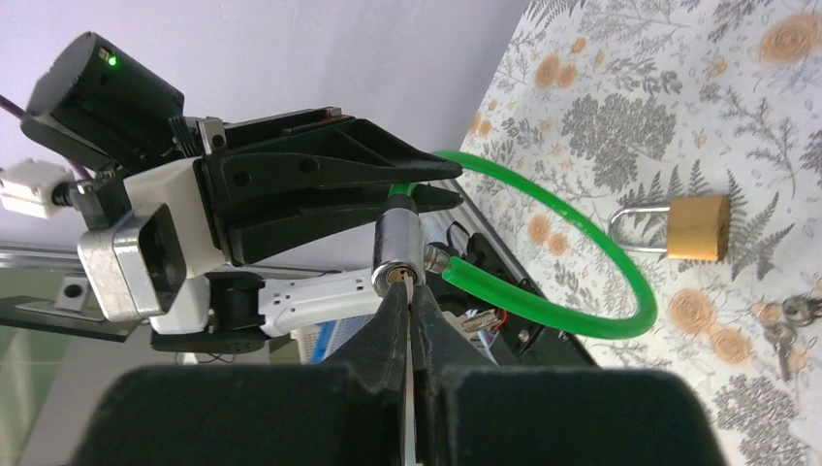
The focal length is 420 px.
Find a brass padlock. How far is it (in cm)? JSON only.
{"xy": [697, 214], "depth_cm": 36.9}
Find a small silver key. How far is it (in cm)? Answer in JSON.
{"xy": [780, 334], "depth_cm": 32.0}
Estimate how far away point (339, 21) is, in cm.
61.7
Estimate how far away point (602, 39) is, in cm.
50.1
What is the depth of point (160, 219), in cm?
18.5
